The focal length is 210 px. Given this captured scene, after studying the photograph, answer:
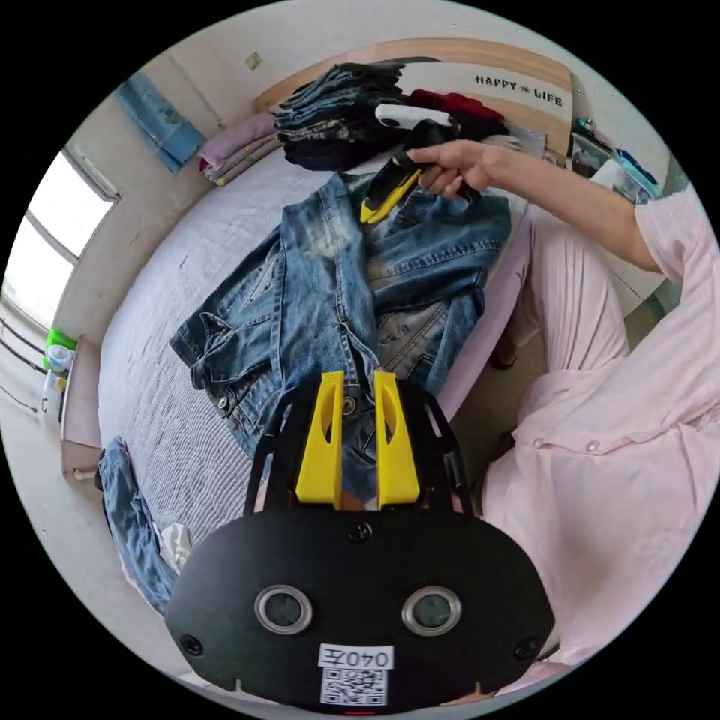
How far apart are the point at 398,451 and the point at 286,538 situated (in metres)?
0.05

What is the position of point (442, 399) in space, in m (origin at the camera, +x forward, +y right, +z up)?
(0.257, 0.099, -0.041)

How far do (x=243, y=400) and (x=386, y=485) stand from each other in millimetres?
303

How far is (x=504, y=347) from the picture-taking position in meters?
0.63

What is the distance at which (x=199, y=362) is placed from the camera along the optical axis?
0.958 ft

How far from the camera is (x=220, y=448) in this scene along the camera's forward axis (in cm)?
28.8

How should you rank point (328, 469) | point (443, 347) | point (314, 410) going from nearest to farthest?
point (328, 469), point (314, 410), point (443, 347)

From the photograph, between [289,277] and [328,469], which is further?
[289,277]

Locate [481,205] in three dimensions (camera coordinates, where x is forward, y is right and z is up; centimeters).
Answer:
(28.2, 21.5, 29.5)

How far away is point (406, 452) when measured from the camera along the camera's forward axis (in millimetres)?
76

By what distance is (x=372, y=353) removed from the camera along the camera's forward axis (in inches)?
9.48

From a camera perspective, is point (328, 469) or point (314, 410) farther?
point (314, 410)

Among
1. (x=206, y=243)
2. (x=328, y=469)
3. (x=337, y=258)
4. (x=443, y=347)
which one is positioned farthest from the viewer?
(x=206, y=243)

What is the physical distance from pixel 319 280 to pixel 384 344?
143 mm

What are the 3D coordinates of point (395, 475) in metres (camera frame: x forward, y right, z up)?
(0.068, 0.011, -0.038)

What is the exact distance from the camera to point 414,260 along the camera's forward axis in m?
0.30

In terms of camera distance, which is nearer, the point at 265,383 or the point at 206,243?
the point at 265,383

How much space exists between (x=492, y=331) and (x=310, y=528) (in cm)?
32.2

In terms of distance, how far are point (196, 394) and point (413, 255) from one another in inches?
18.89

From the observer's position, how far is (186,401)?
0.35m

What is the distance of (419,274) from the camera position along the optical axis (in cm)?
28.7

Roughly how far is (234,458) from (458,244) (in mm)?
486

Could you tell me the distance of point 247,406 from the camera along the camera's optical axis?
28.7 cm
